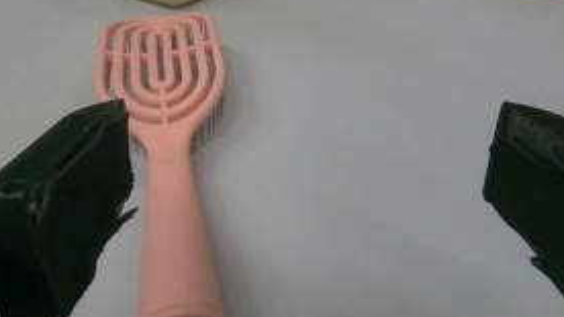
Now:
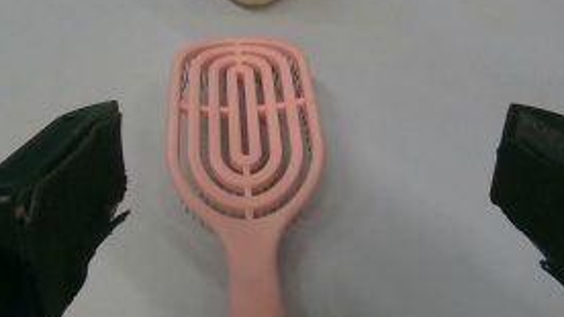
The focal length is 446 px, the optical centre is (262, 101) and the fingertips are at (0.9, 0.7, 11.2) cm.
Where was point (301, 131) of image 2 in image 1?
[207, 61]
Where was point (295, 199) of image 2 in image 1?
[202, 105]
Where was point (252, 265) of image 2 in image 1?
[167, 153]
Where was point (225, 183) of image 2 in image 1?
[145, 101]
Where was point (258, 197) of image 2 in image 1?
[172, 108]
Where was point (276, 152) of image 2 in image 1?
[187, 77]
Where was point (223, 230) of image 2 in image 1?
[144, 133]
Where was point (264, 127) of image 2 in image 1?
[177, 63]
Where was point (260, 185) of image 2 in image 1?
[174, 99]
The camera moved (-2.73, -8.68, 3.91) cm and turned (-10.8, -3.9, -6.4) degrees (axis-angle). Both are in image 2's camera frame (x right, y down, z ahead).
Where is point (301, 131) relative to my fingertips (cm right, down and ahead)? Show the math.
Same point in image 1: (207, 61)
Lens distortion: small
Corrected for the turn = (207, 61) rotated by (10.8, 3.9, 6.4) degrees = (246, -30)
Shift in y = -30 - 131 = -161 px
Pixels from centre = -30 - 101 = -131 px
Depth = (focal length · move down - pixels from centre · move ahead) / shift = (446 · (-8.68) - (-131) · 3.91) / (-161) = (-3871.28 - (-512.21)) / (-161) = -3359.07 / (-161) = 20.9 cm
Right of the camera = (x - centre x) · depth / focal length = (301 - 262) · 20.9 / 446 = 1.8 cm
Down from the camera = (y - centre y) · depth / focal length = (131 - 101) · 20.9 / 446 = 1.4 cm
From the fingertips = (right, down, depth) - fingertips = (1.8, 1.4, 20.9) - (0.9, 0.7, 11.2) = (0.9, 0.7, 9.7) cm
If I closed now, would that point be between the fingertips? no
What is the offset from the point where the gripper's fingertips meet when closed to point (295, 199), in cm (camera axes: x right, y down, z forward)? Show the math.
Same point in image 1: (202, 105)
Lens distortion: small
Corrected for the turn = (202, 105) rotated by (10.8, 3.9, 6.4) degrees = (237, 15)
Shift in y = 15 - 199 = -184 px
Pixels from centre = 15 - 101 = -86 px
Depth = (focal length · move down - pixels from centre · move ahead) / shift = (446 · (-8.68) - (-86) · 3.91) / (-184) = (-3871.28 - (-336.26)) / (-184) = -3535.02 / (-184) = 19.2 cm
Right of the camera = (x - centre x) · depth / focal length = (295 - 262) · 19.2 / 446 = 1.4 cm
Down from the camera = (y - centre y) · depth / focal length = (199 - 101) · 19.2 / 446 = 4.2 cm
From the fingertips = (right, down, depth) - fingertips = (1.4, 4.2, 19.2) - (0.9, 0.7, 11.2) = (0.5, 3.5, 8.0) cm
If I closed now, would that point be between the fingertips? no
